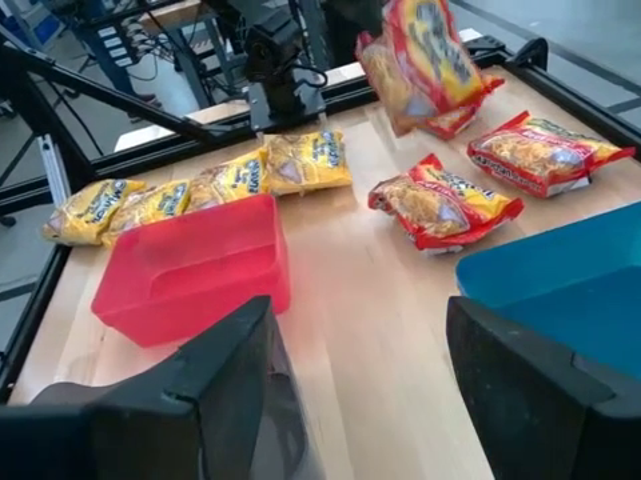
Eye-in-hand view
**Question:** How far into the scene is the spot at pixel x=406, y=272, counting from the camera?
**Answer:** 43.5 centimeters

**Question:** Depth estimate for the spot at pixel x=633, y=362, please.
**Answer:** 31.4 centimeters

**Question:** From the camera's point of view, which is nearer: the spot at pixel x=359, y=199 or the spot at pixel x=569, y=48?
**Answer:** the spot at pixel x=359, y=199

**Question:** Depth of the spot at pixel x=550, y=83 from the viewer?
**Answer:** 60.2 centimeters

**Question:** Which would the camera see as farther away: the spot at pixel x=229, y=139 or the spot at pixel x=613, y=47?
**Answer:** the spot at pixel x=613, y=47

